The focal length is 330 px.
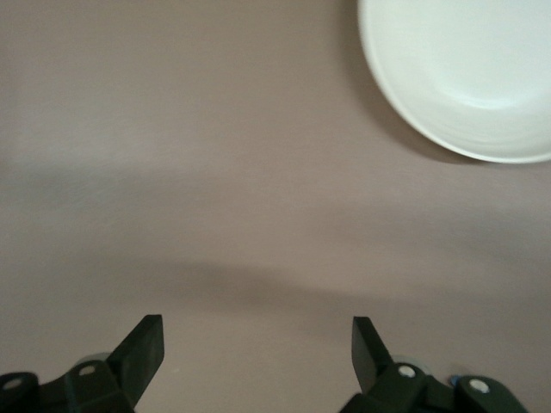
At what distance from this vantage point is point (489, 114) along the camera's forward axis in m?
0.232

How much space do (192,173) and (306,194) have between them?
0.085m

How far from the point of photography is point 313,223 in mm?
246

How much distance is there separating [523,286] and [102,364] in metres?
0.276

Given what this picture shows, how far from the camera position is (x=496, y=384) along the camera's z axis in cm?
9.7

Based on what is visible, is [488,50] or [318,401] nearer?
[488,50]

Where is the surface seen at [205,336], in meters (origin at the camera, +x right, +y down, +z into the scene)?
(-0.056, 0.097, 0.255)

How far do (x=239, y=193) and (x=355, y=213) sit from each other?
8.7 cm

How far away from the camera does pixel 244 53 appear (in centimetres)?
23.9

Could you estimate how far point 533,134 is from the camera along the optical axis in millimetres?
225

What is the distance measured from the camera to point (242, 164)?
24.5 cm

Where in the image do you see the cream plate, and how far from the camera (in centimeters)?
(465, 78), 23.1 centimeters

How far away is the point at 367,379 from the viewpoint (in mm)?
124

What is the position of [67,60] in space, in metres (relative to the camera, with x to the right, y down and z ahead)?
(-0.154, -0.110, 0.242)

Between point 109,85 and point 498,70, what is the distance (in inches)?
10.94

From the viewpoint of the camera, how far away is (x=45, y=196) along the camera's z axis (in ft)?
0.822

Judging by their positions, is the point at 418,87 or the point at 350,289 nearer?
the point at 418,87
